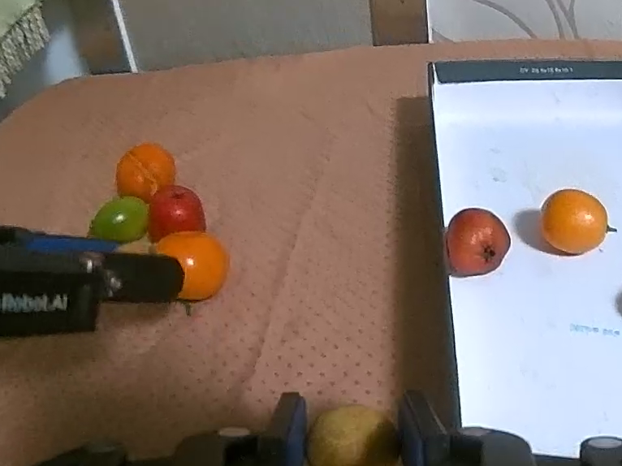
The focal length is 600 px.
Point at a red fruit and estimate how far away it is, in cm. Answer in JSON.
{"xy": [475, 234], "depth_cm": 27.2}
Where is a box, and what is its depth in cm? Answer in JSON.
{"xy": [556, 355], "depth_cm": 24.7}
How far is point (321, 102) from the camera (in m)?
0.452
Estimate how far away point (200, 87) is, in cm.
51.2
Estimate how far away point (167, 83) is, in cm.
53.0
